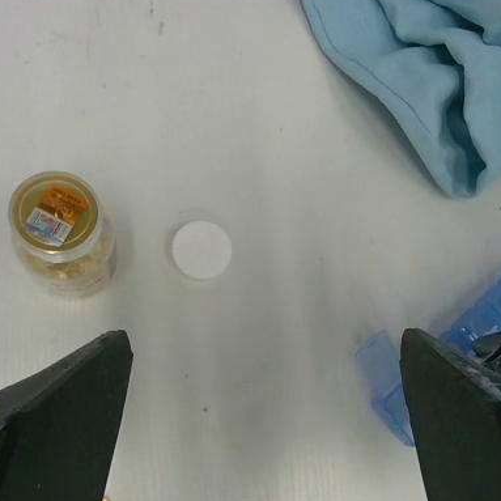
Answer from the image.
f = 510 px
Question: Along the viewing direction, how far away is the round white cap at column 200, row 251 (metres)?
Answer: 0.336 metres or so.

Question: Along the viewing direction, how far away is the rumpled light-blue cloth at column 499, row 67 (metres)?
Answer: 0.374 metres or so.

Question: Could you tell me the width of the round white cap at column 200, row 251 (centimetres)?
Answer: Looks like 4.0 centimetres.

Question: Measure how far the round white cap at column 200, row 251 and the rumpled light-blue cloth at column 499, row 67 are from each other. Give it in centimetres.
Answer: Roughly 25.8 centimetres.

